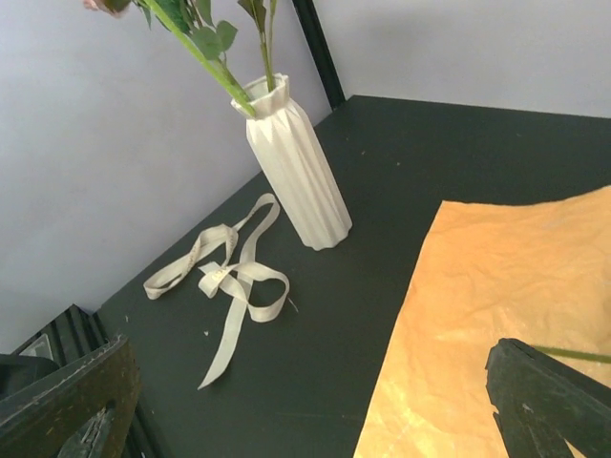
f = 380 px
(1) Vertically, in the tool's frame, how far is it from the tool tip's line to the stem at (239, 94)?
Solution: up 0.9 inches
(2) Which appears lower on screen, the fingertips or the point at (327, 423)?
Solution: the point at (327, 423)
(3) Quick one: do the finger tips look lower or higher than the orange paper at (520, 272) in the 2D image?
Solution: lower
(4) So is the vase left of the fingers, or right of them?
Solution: left
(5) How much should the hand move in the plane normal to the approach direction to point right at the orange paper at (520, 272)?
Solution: right 8.8 inches / down 5.5 inches
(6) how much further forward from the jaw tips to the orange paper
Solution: 10.5 inches
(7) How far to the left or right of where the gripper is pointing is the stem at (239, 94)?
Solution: left 3.3 inches
